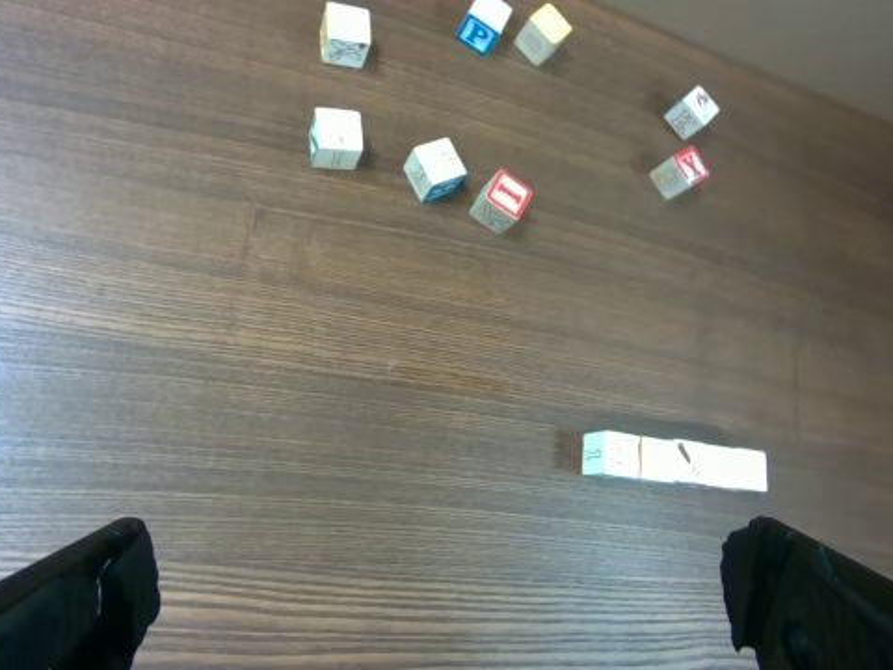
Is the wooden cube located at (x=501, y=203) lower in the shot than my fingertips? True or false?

false

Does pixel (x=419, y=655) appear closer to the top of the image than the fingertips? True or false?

false

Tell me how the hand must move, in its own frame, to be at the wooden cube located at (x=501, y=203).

right by 34mm / down by 34mm / forward by 362mm

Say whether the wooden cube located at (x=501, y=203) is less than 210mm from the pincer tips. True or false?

false

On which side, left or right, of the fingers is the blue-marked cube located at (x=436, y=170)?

left

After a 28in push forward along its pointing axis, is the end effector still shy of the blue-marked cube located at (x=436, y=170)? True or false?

false

